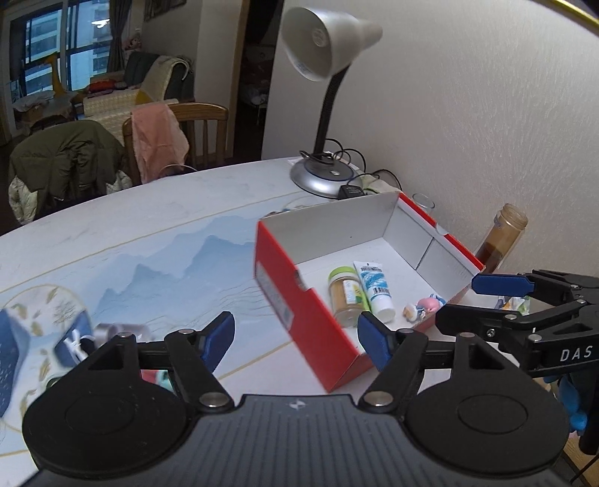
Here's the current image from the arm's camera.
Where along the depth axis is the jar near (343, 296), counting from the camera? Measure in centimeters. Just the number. 37
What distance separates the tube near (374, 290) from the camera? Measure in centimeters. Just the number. 40
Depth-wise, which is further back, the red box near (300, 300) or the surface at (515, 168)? surface at (515, 168)
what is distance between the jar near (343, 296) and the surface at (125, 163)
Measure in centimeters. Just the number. 109
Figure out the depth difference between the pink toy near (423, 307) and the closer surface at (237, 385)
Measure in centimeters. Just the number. 10
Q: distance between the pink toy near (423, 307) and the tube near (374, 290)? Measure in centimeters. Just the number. 9
